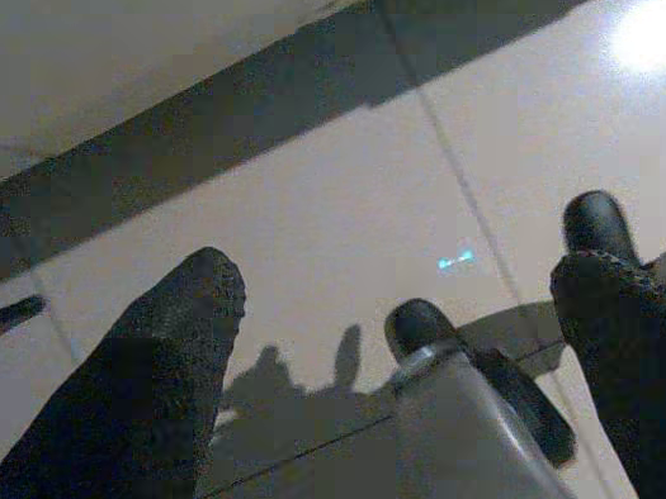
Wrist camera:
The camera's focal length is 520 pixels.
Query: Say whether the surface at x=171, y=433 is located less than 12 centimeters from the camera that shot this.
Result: Yep
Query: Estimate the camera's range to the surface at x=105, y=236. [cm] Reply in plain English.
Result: Somewhere near 68.1 centimeters.
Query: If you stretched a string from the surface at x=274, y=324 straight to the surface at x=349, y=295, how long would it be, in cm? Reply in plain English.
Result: approx 10.2 centimeters
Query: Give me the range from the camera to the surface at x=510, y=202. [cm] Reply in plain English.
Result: 62.3 centimeters from the camera.
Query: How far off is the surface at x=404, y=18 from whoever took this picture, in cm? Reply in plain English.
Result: It's about 62.8 centimeters away.
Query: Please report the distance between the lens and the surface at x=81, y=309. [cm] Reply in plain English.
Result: Looks like 68.9 centimeters.
